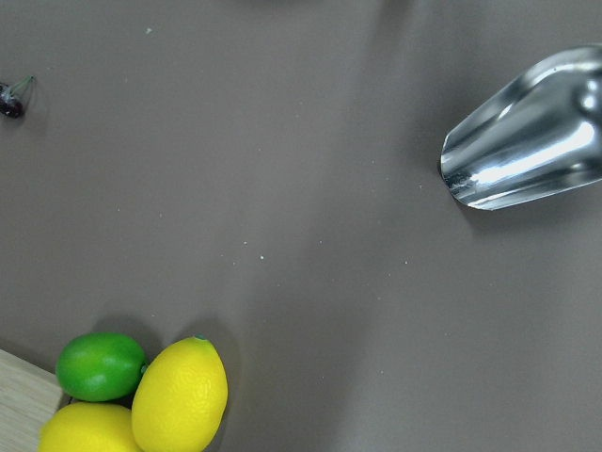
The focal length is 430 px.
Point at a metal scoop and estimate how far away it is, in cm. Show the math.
Pixel: (530, 145)
Opposite edges: (513, 80), (545, 196)
Size in the image = √((545 − 513)² + (196 − 80)²) = 120 px
Real size ≈ 9.2 cm
Distance = focal length × real size ÷ size in the image = 430 × 9.2 ÷ 120 = 33.0 cm
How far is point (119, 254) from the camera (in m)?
0.390
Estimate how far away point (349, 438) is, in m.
0.336
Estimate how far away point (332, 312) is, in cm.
35.2
